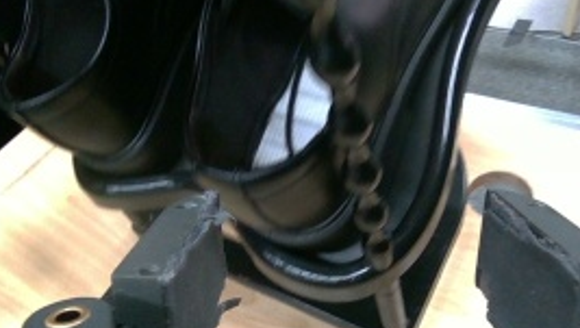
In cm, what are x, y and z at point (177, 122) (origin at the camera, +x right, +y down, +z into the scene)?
(-7.4, -2.7, 31.7)

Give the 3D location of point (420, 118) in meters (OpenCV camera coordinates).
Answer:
(0.069, -0.024, 0.248)

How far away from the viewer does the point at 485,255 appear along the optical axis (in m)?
0.093

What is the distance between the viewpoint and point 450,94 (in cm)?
24.7

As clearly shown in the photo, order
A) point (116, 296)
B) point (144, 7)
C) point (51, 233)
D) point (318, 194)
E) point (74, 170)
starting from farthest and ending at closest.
point (51, 233) > point (74, 170) > point (144, 7) > point (318, 194) > point (116, 296)

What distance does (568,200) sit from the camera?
0.349 m

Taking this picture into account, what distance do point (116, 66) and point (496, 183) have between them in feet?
0.964

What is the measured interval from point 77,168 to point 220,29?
0.630 ft

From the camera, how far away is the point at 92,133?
287 mm

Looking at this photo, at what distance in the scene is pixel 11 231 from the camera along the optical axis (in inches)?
19.36

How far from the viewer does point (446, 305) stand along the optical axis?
32.0 centimetres

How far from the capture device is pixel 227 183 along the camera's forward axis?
187 millimetres

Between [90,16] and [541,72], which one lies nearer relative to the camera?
[90,16]

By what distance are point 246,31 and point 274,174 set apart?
0.081 metres

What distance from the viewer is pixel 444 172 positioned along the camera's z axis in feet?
0.788

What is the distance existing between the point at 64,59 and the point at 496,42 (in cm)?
148.2

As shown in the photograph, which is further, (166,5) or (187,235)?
(166,5)

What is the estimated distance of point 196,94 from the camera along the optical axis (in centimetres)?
22.4

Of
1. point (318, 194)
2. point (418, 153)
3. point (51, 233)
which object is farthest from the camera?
point (51, 233)

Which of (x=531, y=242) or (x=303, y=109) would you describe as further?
(x=303, y=109)

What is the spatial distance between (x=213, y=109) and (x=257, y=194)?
62 mm

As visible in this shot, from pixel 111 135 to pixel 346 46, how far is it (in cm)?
19.7

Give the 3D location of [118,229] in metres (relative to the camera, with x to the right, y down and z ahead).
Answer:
(-0.163, 0.063, 0.454)
